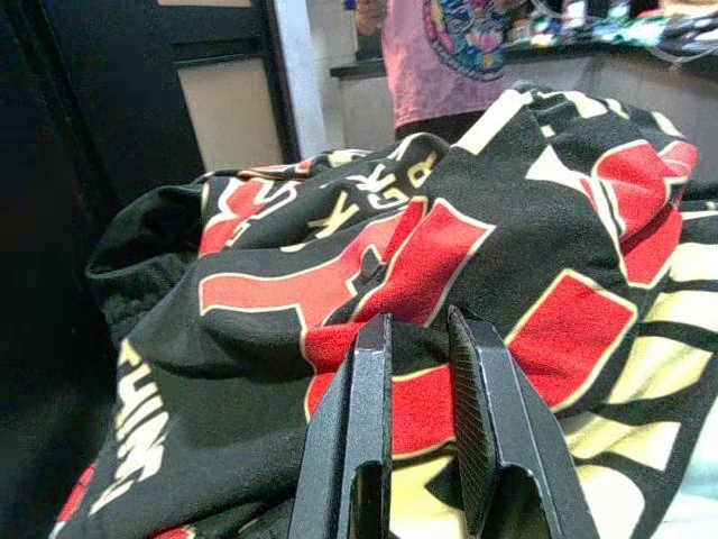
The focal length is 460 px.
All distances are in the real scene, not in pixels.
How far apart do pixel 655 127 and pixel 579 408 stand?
0.129 meters

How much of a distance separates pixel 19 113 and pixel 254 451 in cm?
16.3

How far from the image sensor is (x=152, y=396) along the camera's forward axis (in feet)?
0.527

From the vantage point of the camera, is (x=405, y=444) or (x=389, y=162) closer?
(x=405, y=444)

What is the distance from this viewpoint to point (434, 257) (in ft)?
0.373

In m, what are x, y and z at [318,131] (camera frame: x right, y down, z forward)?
(-0.102, -0.324, 1.059)

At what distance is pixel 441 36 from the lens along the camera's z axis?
1089 millimetres

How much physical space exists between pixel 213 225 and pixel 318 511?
163 millimetres

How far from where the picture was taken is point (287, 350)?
0.127m

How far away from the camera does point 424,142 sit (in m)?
0.205

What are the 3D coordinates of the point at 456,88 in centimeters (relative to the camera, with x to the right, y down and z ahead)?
(23.6, -45.9, 113.7)

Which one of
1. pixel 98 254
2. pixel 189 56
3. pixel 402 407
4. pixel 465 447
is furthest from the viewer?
pixel 189 56

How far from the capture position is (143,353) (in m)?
0.171

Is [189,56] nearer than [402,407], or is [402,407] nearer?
[402,407]

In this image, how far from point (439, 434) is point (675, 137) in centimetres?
13.9

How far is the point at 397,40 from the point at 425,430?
1189 millimetres

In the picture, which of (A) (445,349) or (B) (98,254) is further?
(B) (98,254)

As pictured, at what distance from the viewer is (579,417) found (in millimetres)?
99

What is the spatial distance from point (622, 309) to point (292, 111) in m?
0.938

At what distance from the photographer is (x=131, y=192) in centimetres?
24.9

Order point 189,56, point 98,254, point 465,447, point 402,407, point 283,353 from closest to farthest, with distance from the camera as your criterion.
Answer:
point 465,447
point 402,407
point 283,353
point 98,254
point 189,56

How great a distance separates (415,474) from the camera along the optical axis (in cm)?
10.2

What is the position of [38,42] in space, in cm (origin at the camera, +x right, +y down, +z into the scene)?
(-14.0, -9.9, 19.5)
